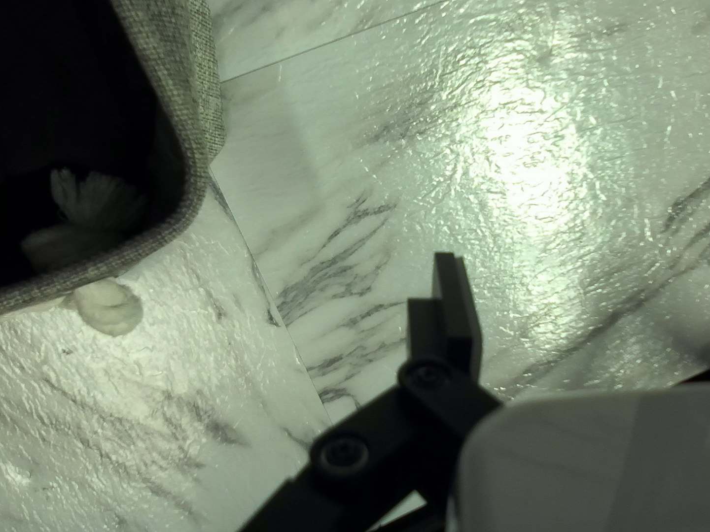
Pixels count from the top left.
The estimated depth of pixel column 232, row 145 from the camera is 280 millimetres.
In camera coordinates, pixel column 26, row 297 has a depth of 212 millimetres.
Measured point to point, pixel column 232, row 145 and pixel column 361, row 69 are 78 millimetres apart.
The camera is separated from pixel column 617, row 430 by 70 millimetres.
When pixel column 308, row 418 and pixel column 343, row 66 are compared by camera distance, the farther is pixel column 308, row 418.
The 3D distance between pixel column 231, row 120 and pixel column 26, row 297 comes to 125 millimetres.
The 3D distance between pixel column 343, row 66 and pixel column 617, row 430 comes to 247 millimetres.
